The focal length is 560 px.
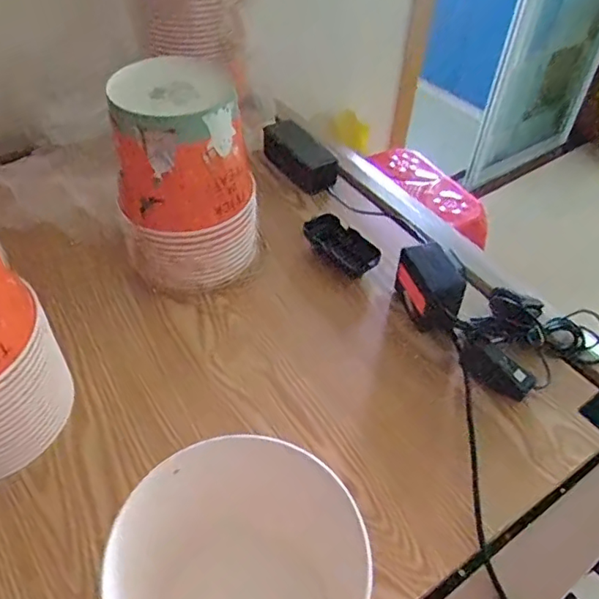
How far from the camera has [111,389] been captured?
58.3 centimetres

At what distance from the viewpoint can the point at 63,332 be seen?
0.630m

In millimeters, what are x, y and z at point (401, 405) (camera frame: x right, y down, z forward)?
(106, 110, 580)

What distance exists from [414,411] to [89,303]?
394 mm

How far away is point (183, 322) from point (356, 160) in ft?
1.449

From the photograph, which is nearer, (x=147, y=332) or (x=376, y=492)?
(x=376, y=492)

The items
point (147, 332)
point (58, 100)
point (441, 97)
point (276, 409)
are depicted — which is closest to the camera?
point (276, 409)

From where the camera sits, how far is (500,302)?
0.602 metres

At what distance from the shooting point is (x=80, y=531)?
483 mm

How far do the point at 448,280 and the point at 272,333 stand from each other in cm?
20.7

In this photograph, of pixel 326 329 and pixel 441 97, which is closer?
pixel 326 329

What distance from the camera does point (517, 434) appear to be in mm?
555

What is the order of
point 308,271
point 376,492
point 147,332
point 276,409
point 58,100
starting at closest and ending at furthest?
point 376,492 → point 276,409 → point 147,332 → point 308,271 → point 58,100

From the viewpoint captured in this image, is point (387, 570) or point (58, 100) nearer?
point (387, 570)

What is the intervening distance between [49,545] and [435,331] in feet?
1.415

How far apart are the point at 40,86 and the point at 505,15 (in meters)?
1.793

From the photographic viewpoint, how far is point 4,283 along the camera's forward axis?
1.447ft

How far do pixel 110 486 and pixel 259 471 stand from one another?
0.523 ft

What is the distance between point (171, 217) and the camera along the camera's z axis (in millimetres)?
603

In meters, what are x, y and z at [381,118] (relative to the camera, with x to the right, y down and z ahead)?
(0.237, -0.526, 1.617)

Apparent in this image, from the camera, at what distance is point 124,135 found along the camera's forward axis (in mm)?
557

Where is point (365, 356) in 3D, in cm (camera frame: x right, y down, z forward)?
(7.4, 6.3, 62.2)

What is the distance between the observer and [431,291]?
623mm
